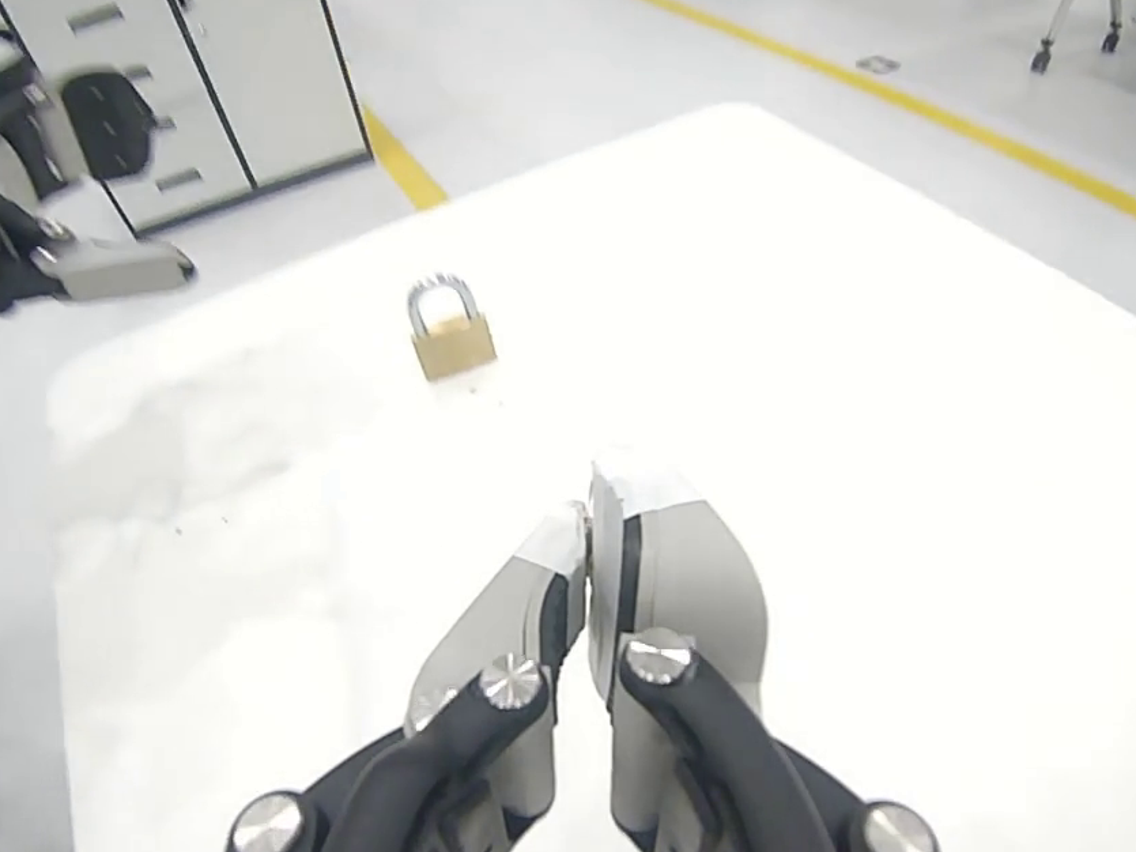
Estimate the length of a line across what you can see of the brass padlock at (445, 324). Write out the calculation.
Actual size ≈ 4.3 cm
Endpoints: (411, 336), (482, 312)
Size in pixels = sqrt((482 - 411)^2 + (336 - 312)^2) = 75 px
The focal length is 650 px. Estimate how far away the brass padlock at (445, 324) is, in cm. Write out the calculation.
Depth = focal length * actual size / size in pixels = 650 * 4.3 / 75 = 37.3 cm
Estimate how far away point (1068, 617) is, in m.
0.26
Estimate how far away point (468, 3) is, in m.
3.06
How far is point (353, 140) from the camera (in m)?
2.09
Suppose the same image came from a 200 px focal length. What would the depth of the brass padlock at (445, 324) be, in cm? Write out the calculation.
Depth = focal length * actual size / size in pixels = 200 * 4.3 / 75 = 11.5 cm
